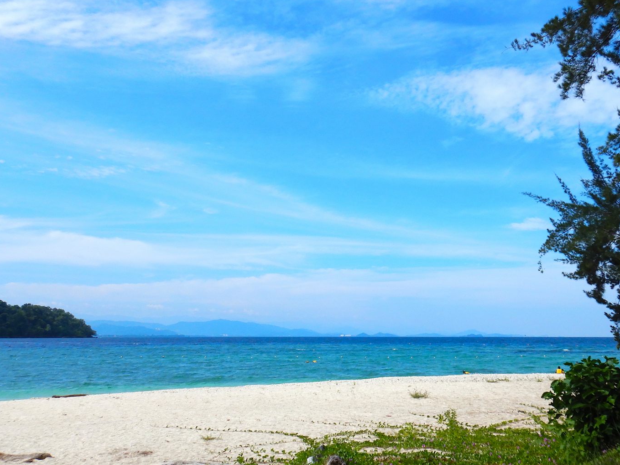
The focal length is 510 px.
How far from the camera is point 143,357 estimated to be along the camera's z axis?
62.9 meters

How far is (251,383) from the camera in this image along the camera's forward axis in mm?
32350

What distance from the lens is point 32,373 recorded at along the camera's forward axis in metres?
39.2

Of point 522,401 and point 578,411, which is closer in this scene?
point 578,411

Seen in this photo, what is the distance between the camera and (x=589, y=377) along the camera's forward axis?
5756mm

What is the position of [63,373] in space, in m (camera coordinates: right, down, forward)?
(-18.01, 10.34, 39.39)

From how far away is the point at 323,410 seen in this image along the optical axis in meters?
15.8

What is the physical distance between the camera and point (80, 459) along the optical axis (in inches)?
368

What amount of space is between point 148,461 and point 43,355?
61713mm

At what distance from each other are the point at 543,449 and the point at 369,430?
15.8ft

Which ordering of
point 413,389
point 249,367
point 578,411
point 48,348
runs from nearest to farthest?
1. point 578,411
2. point 413,389
3. point 249,367
4. point 48,348

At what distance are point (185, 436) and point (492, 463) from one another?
699cm

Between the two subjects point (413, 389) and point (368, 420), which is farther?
point (413, 389)

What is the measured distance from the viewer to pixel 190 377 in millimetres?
35411

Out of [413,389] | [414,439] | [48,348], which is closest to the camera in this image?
[414,439]

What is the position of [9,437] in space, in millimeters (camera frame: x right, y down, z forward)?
(-6585, 4529, 11951)

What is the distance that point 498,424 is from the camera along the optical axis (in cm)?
1162

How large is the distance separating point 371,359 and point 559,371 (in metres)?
31.9

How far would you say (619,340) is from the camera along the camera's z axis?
65.4 feet

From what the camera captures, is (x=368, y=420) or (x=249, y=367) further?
(x=249, y=367)

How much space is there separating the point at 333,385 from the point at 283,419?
37.3 feet

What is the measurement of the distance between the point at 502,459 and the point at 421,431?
13.1 feet

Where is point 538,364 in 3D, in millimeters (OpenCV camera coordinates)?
(22291, 12894, 48000)
